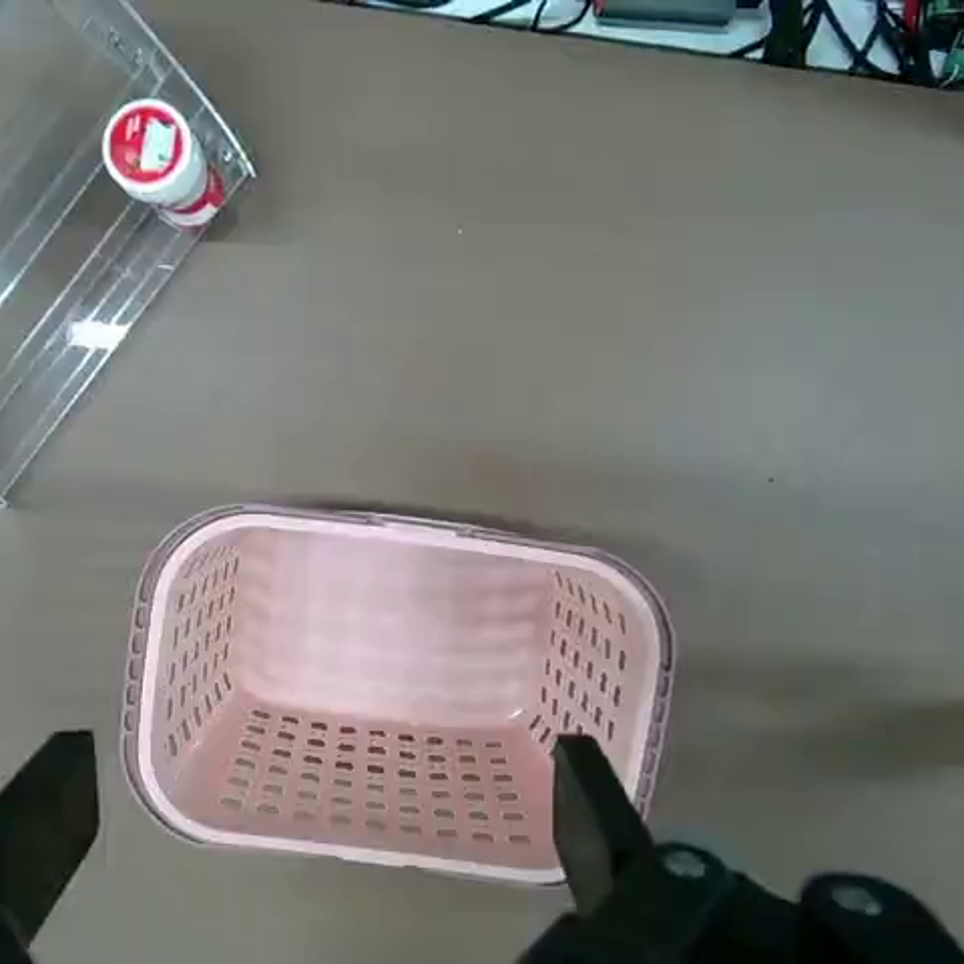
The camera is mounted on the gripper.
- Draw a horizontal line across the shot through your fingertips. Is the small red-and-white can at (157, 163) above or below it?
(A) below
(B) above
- B
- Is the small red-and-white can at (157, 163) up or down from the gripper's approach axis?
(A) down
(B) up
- B
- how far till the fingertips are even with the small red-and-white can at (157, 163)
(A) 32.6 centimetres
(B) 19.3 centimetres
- A
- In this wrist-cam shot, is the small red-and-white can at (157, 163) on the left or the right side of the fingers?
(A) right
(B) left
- B
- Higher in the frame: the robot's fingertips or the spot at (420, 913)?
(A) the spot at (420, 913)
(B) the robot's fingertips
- B
